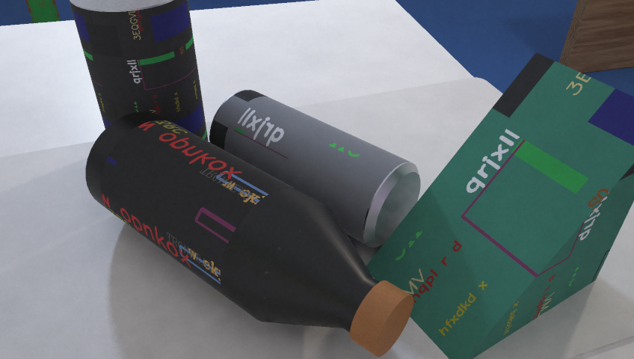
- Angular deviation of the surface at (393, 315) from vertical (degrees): 1
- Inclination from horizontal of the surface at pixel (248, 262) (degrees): 53
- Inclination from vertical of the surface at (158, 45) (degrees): 0
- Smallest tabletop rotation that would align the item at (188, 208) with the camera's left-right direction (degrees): 40
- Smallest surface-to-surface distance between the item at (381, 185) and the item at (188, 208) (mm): 14
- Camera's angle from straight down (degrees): 52
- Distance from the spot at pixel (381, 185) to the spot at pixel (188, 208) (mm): 98
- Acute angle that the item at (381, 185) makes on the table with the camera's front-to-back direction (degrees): 50
